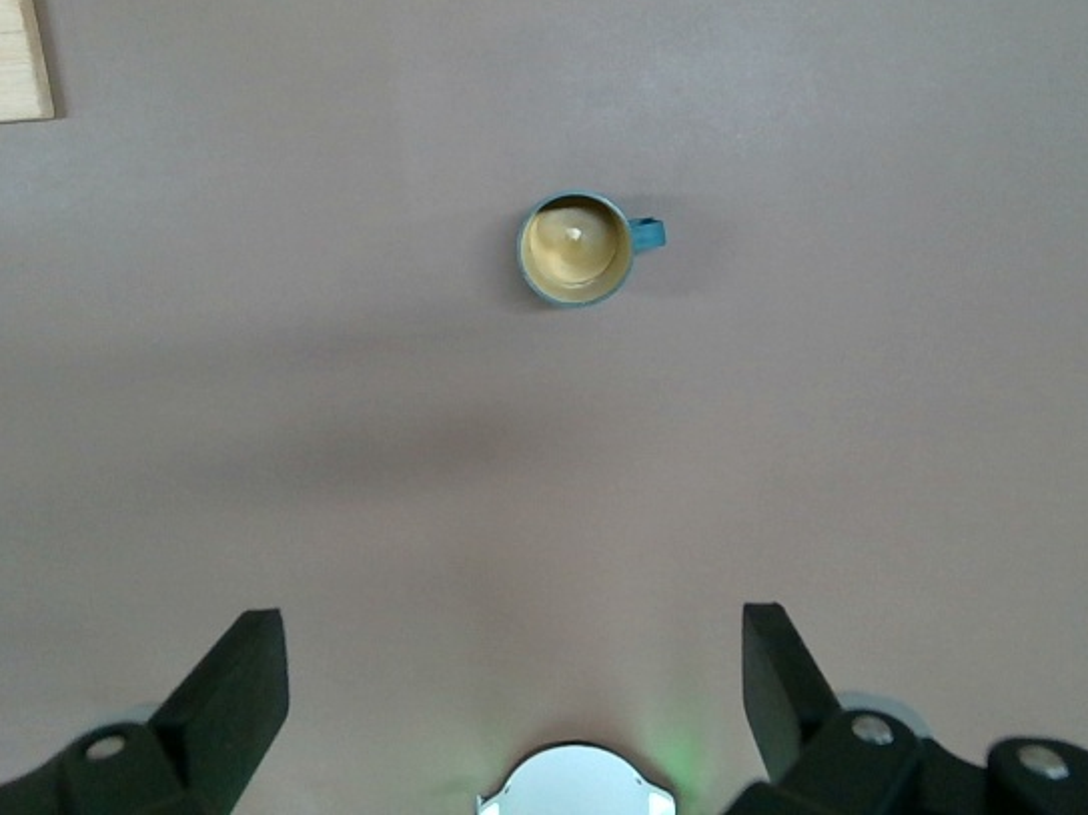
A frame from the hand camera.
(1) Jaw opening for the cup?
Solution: ~9.1cm.
